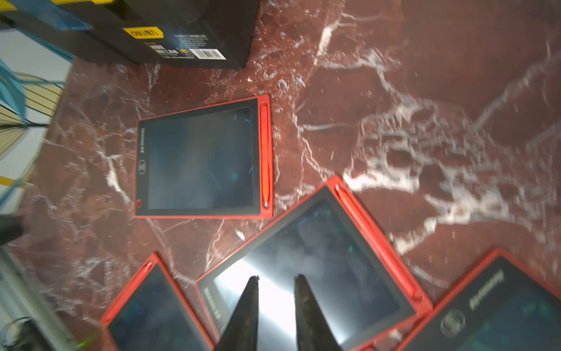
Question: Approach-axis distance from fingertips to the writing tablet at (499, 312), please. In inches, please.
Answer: 1.5

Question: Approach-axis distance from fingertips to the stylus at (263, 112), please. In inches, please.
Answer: 7.5

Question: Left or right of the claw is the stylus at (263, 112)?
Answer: left

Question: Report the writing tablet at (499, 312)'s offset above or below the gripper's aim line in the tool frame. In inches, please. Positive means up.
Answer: -3.3

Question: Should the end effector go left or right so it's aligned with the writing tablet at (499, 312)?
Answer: right

